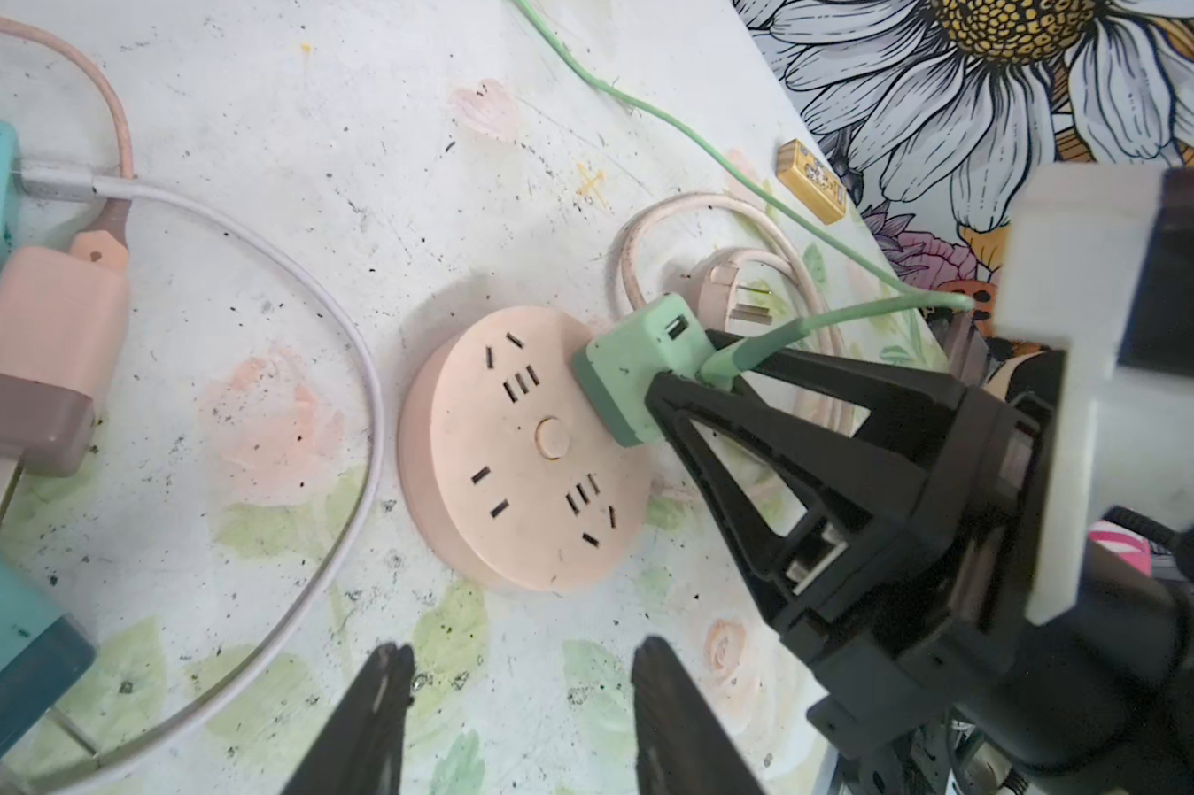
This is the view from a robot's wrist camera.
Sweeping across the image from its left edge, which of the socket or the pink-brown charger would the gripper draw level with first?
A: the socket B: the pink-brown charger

B

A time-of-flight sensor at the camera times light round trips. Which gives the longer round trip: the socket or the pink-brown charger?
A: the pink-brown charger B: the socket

B

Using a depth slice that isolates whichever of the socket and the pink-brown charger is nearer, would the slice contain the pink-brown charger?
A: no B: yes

B

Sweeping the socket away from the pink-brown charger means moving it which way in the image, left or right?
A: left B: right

B

